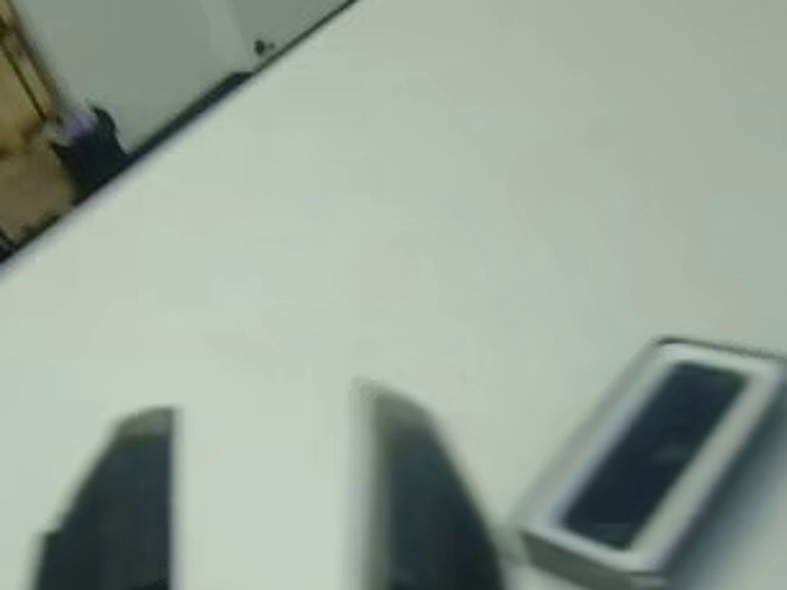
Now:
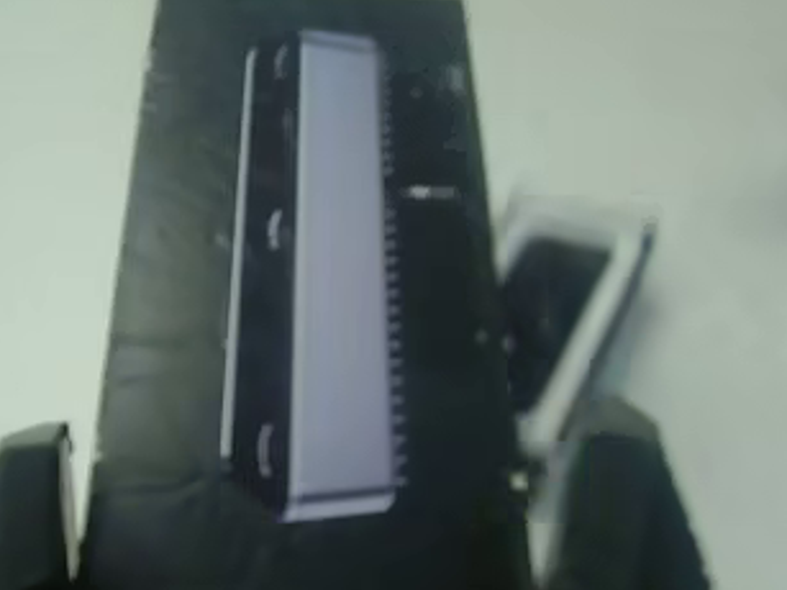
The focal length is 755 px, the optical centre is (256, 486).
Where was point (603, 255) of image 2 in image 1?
[738, 380]
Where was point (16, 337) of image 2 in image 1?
[244, 458]
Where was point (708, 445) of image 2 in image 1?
out of view
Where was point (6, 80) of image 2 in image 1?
[257, 231]
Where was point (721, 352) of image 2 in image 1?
out of view
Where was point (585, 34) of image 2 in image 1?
out of view
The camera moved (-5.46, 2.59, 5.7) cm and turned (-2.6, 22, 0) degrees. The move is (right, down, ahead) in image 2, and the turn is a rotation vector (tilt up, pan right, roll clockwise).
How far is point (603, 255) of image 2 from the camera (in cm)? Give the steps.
Same point in image 1: (738, 380)
Lens distortion: small
Corrected for the turn = (738, 380) rotated by (2.6, -22, 0) degrees = (398, 362)
Shift in x = 398 - 603 = -205 px
Pixels from centre = 398 - 256 = 142 px
Depth = (focal length * move right - pixels from centre * move ahead) / shift = (755 * (-5.46) - 142 * 5.7) / (-205) = (-4122.3 - 809.4) / (-205) = -4931.7 / (-205) = 24.1 cm
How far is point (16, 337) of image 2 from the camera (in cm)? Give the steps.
Same point in image 1: (244, 458)
Lens distortion: small
Corrected for the turn = (244, 458) rotated by (2.6, -22, 0) degrees = (-64, 419)
Shift in y = 419 - 337 = 82 px
Pixels from centre = 419 - 486 = -67 px
Depth = (focal length * move down - pixels from centre * move ahead) / shift = (755 * 2.59 - (-67) * 5.7) / 82 = (1955.45 - (-381.9)) / 82 = 2337.35 / 82 = 28.5 cm
